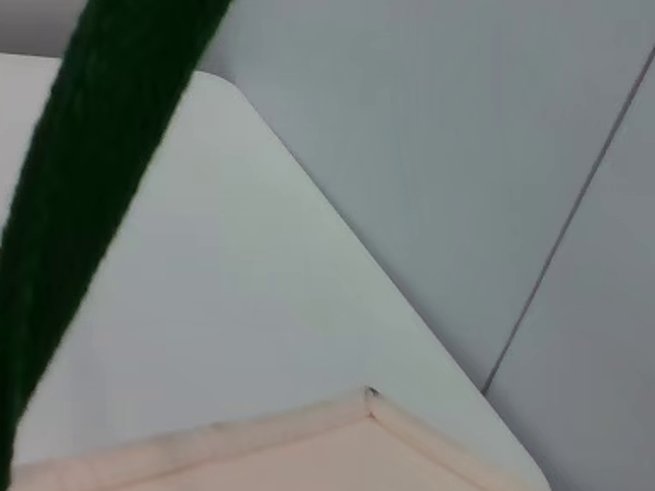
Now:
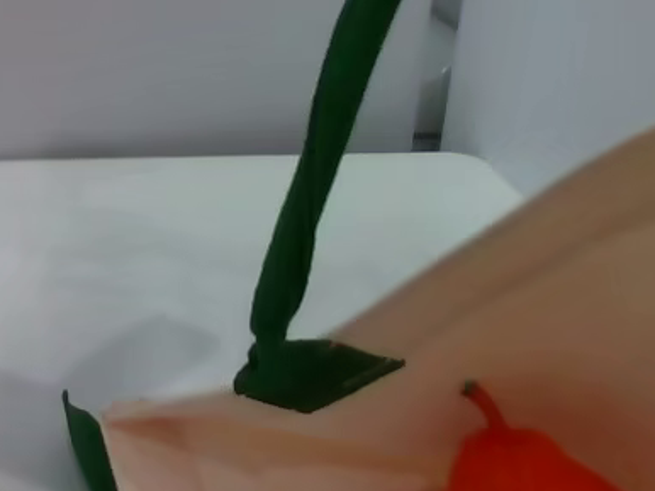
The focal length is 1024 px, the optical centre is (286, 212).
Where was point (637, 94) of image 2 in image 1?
[423, 47]
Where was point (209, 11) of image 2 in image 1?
out of view
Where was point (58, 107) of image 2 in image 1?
out of view
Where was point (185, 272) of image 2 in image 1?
out of view
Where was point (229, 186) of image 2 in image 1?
out of view
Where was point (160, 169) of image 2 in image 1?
out of view
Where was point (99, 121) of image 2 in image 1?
out of view
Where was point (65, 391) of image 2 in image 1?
out of view
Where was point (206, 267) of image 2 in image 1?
out of view
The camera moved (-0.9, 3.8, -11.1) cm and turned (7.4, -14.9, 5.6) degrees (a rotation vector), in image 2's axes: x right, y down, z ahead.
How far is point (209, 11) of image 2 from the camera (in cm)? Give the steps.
Same point in image 1: out of view, so can't triangulate
Depth by eye ≈ 73.8 cm
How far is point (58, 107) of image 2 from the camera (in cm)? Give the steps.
Same point in image 1: out of view, so can't triangulate
Depth by eye ≈ 73.3 cm
